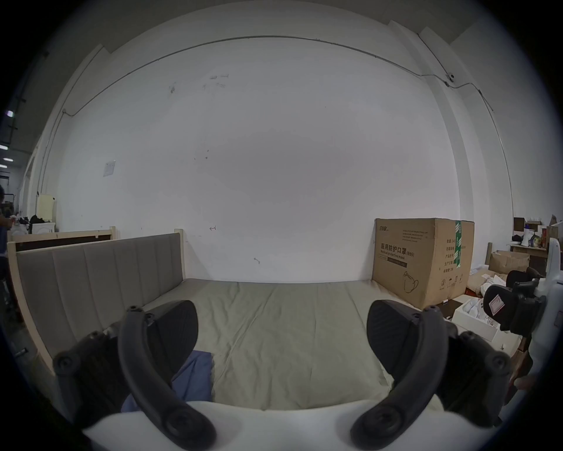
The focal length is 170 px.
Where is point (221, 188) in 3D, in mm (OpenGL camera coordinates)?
(-440, 275, -1158)

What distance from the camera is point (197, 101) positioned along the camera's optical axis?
1.12m

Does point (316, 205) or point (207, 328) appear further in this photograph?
point (316, 205)

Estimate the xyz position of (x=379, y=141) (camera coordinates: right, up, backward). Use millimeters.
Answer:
(874, 759, -1196)

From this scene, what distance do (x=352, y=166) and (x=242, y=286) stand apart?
1.21 meters

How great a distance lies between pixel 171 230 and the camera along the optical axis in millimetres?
1144

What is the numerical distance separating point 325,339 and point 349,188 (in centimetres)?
105.0

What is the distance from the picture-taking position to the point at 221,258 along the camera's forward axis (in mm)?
1168

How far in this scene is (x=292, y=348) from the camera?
486 millimetres

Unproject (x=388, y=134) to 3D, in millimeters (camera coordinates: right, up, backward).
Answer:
(999, 861, -1195)

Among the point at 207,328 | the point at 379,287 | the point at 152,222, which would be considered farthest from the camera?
the point at 152,222

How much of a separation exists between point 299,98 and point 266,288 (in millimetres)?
1545

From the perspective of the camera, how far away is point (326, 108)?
1175mm

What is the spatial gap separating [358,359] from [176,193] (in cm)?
148.9

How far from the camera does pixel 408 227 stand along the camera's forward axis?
82.0 centimetres

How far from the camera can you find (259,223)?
1178 mm

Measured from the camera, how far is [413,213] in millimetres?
1217

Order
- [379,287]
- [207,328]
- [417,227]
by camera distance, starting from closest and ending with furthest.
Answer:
[207,328] → [417,227] → [379,287]

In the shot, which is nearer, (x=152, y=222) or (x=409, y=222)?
(x=409, y=222)

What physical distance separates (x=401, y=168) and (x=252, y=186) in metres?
1.33

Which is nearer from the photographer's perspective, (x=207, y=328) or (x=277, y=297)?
(x=207, y=328)

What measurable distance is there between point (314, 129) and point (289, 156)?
326 mm

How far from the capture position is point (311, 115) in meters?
1.17
